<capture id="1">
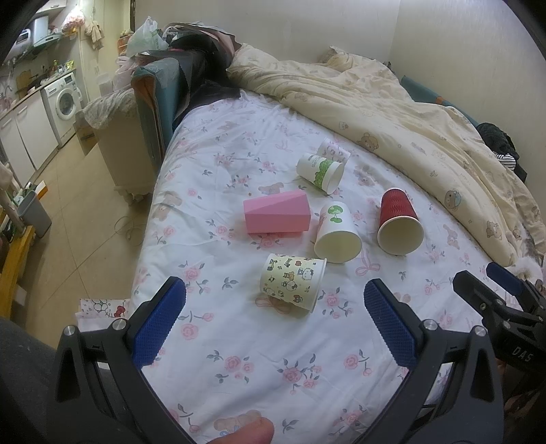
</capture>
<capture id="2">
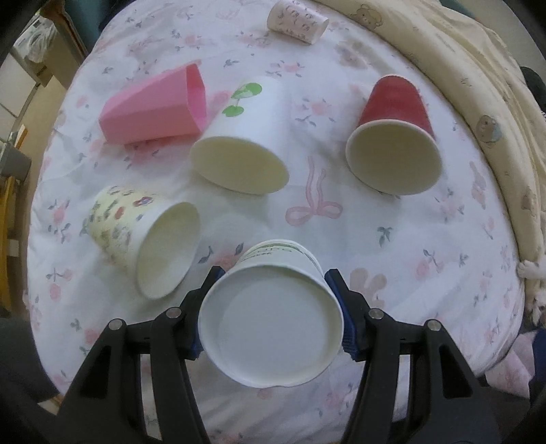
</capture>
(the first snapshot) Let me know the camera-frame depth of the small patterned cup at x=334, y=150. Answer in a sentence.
Measured from the camera, the small patterned cup at x=334, y=150 is 44.6 centimetres away.
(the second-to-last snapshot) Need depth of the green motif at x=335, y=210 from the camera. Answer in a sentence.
Relative to the camera, the green motif at x=335, y=210 sits at a depth of 31.5 centimetres.
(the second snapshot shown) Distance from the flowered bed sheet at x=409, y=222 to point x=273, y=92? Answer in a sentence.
In the real scene, point x=273, y=92 and the flowered bed sheet at x=409, y=222 are separated by 17.4 centimetres, point to point.
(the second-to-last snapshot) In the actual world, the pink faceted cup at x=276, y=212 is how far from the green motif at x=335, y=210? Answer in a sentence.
The green motif at x=335, y=210 lies at a distance from the pink faceted cup at x=276, y=212 of about 9.2 centimetres.
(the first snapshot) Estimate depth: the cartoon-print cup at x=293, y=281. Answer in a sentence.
In camera coordinates, the cartoon-print cup at x=293, y=281 has a depth of 22.8 centimetres.
